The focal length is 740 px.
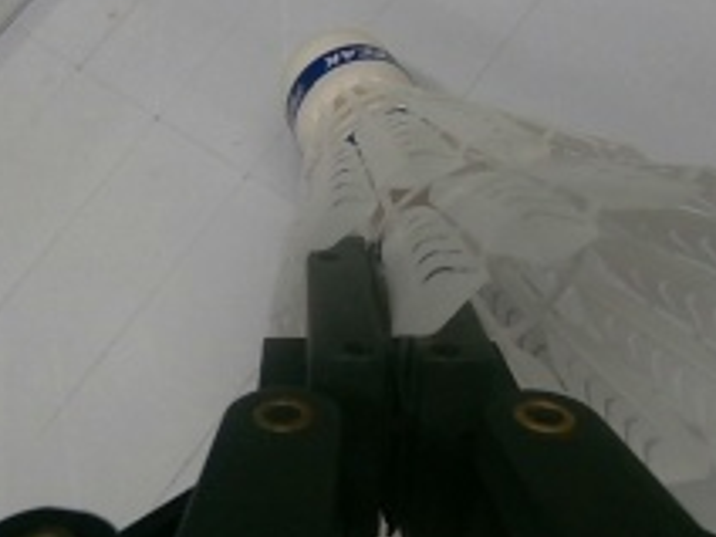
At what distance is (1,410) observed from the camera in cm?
15.5

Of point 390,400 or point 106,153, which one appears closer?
point 390,400

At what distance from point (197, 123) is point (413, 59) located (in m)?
0.053

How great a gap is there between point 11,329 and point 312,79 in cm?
8.8

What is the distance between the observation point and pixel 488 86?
0.534ft

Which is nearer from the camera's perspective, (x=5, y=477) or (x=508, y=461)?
(x=508, y=461)

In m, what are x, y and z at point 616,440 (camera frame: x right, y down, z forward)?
(0.024, 0.016, 0.071)

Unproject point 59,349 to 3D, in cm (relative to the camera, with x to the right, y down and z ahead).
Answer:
(-6.6, 1.8, 15.8)

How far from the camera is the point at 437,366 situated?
0.268ft

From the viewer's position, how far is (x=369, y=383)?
0.081 metres

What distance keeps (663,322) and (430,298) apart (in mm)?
48

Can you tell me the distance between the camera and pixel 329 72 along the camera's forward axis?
0.501 ft

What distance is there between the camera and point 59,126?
181 mm

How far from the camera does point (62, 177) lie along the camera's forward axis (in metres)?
0.175

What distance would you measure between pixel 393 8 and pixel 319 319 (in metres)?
0.111

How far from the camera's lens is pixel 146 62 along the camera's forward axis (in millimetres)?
183

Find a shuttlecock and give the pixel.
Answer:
[542, 241]
